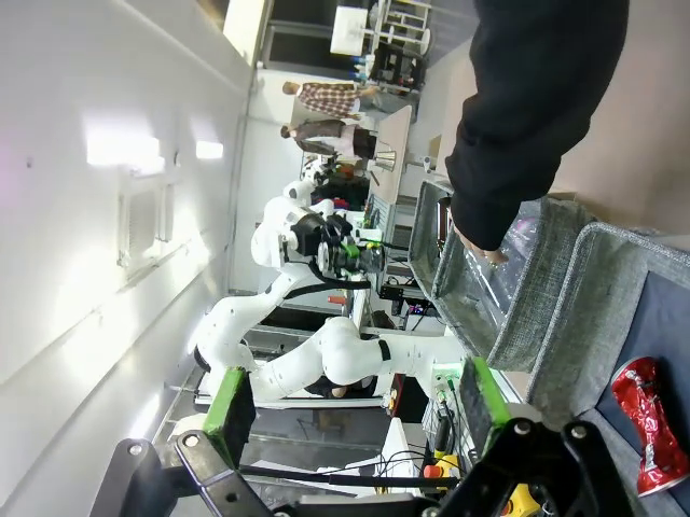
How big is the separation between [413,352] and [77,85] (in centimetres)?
234.1

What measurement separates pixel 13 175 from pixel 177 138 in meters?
2.15

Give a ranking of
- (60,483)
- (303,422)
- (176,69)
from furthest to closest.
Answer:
(303,422) > (176,69) > (60,483)

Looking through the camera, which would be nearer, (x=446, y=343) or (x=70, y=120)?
(x=446, y=343)

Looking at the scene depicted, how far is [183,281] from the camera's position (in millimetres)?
4071

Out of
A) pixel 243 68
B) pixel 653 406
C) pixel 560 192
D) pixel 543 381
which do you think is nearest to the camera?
pixel 653 406

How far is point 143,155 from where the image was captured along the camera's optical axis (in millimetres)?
2822

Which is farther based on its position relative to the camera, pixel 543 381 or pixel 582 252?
pixel 543 381

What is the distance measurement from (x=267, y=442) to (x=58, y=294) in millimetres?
2275

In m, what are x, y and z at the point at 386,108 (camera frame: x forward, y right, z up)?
(4.568, 0.505, 1.967)

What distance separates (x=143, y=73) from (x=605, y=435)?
3335 mm

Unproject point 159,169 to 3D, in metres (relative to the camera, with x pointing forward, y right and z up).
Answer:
(3.133, -1.660, 0.862)

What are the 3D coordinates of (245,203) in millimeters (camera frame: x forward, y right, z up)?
(5722, -1518, 960)

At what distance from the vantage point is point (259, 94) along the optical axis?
5570 mm

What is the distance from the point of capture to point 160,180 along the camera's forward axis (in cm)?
318.7

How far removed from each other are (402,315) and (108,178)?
228.8 cm

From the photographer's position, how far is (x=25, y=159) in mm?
1483

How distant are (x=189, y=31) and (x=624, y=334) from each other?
403.5 centimetres

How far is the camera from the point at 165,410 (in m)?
3.57

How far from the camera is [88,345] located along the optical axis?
2.29 m

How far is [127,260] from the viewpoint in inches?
108.42

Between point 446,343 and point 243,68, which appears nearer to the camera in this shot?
point 446,343

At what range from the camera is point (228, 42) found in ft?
13.93
